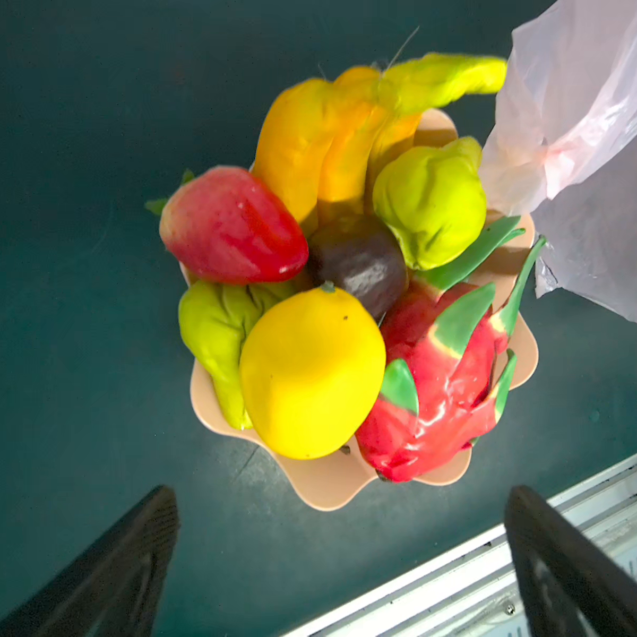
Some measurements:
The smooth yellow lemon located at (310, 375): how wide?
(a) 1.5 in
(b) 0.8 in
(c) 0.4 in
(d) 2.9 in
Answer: d
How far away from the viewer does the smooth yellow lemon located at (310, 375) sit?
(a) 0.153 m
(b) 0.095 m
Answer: a
